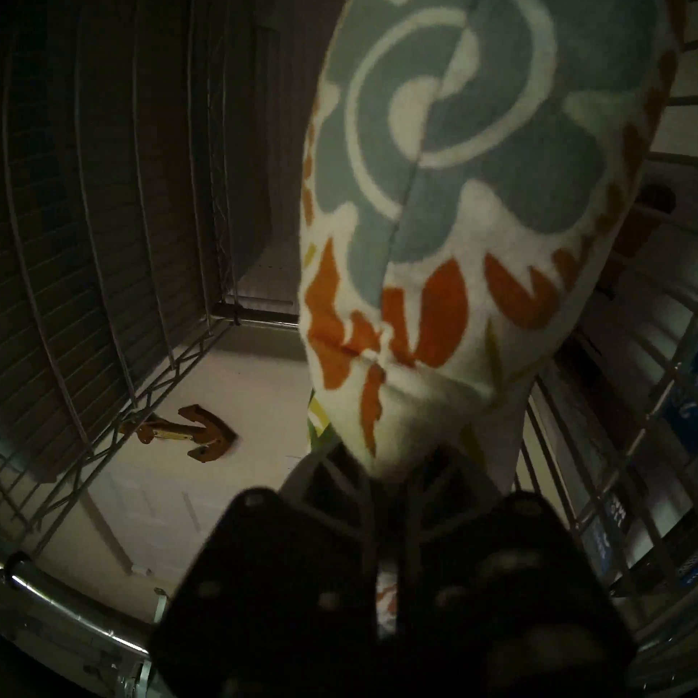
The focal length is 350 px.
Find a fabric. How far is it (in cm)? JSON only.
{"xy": [485, 120], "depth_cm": 5.6}
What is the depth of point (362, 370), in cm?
7.7
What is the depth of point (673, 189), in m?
0.147
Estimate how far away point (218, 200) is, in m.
0.462
